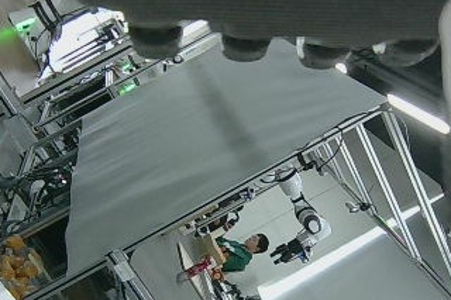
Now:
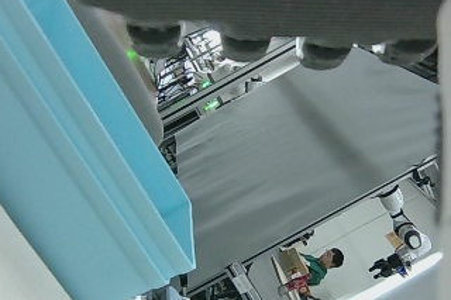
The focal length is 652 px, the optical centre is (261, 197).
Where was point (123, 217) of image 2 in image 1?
out of view
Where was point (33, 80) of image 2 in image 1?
out of view
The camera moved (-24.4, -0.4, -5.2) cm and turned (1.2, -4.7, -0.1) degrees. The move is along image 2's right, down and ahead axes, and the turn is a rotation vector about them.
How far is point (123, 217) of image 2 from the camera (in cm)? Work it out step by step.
Match in image 1: out of view, so can't triangulate
Estimated depth ≈ 63.2 cm
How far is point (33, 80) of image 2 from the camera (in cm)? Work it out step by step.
Match in image 1: out of view, so can't triangulate
Estimated depth ≈ 58.5 cm
